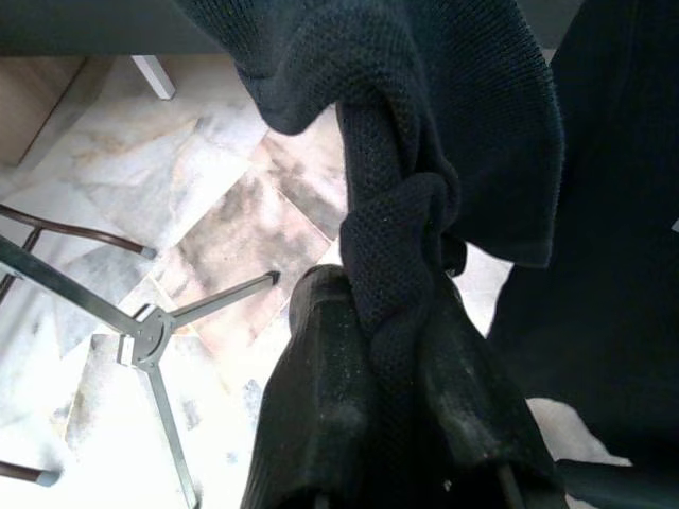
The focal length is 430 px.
What's the distance from my viewpoint to the black garment at (393, 212)? Roughly is fine. Don't use digits.
Answer: Six centimetres.
does the spot at pixel (90, 466) sit further than 40 centimetres away from the lens
Answer: Yep.
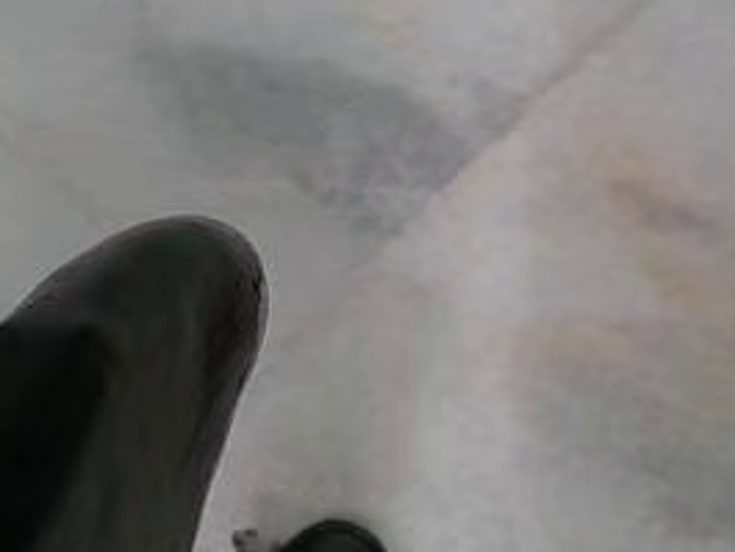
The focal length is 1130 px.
What's the distance from my viewpoint to the spot at pixel (281, 525)? Roughly is fine. Don't use digits.
Answer: Sixty-six centimetres.
does the spot at pixel (42, 87) sit further than 30 centimetres away from the lens
Answer: Yep.
